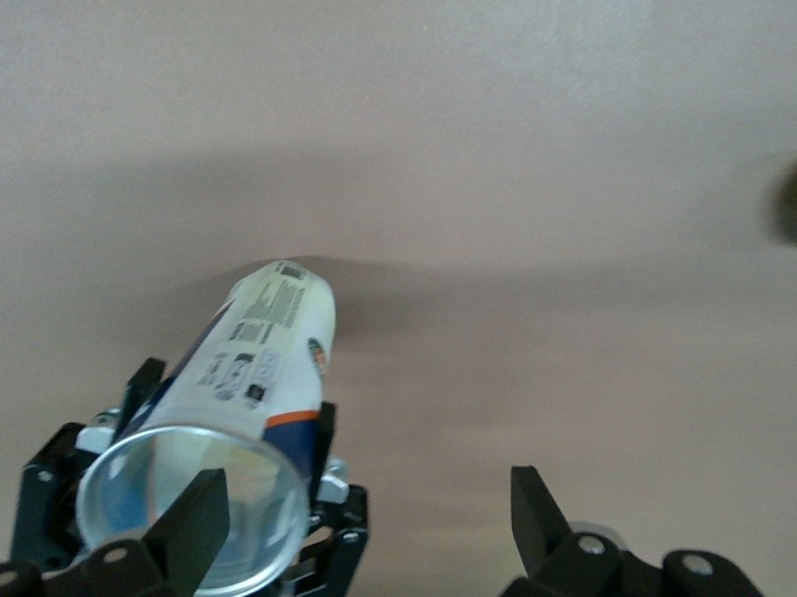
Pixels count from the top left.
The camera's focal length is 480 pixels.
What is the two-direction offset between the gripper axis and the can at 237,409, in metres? left 0.046m / up 0.021m
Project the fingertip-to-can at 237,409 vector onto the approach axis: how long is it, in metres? around 0.007m
